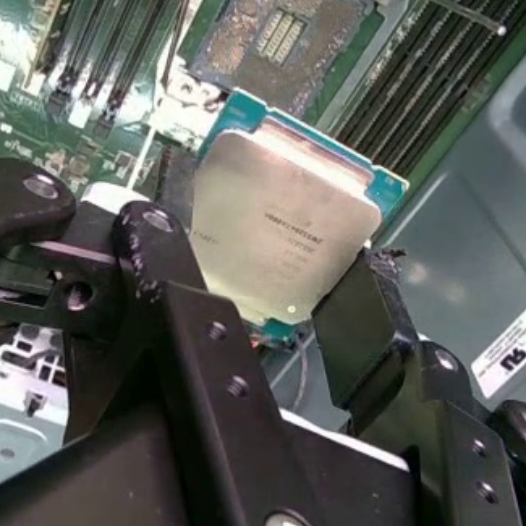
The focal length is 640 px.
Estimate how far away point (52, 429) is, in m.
0.266
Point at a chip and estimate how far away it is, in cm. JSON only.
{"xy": [284, 230], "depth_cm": 14.4}
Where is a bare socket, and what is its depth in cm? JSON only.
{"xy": [279, 26], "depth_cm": 25.0}
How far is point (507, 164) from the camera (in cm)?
24.3
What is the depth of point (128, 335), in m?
0.095
